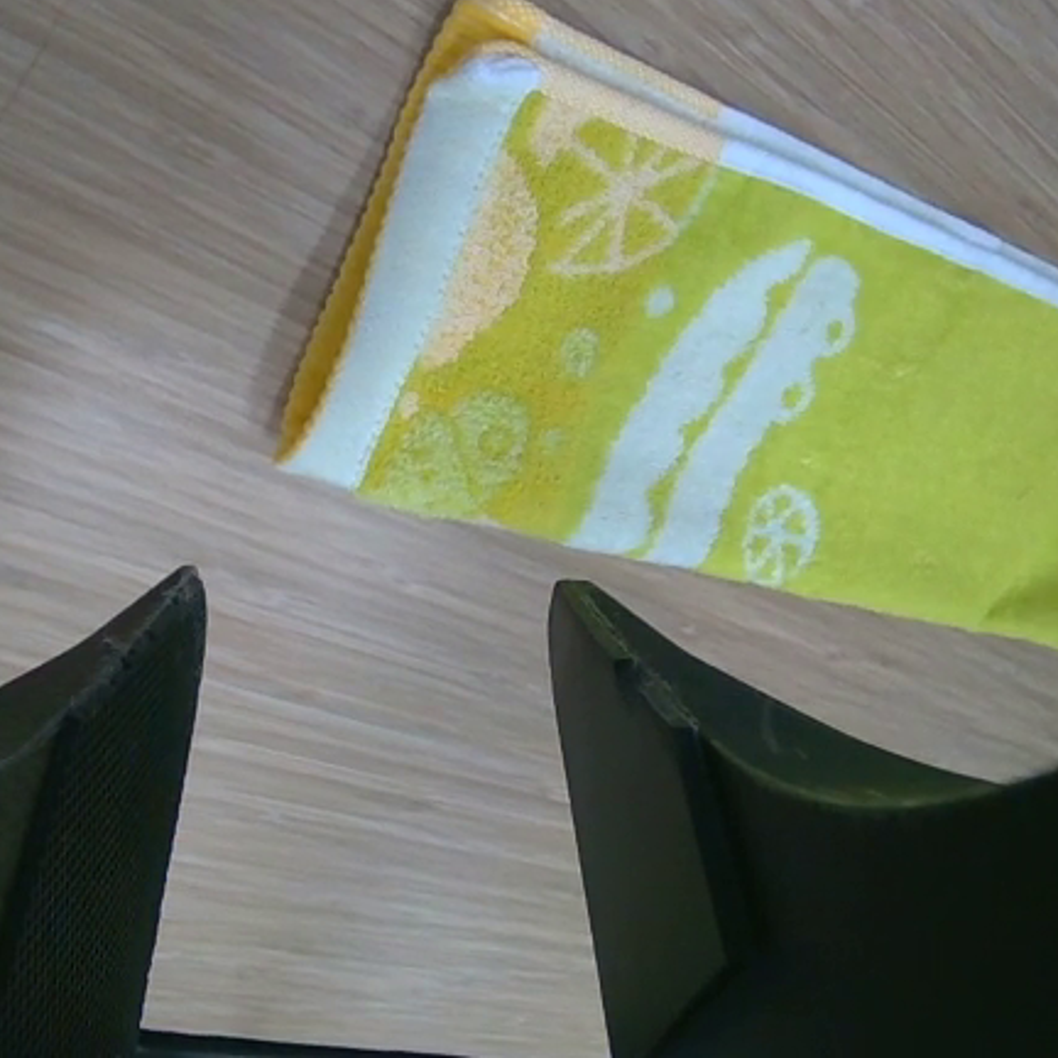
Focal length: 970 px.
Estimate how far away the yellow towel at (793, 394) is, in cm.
28.2
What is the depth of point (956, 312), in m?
0.287
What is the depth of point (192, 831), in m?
0.291
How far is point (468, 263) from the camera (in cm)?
23.3
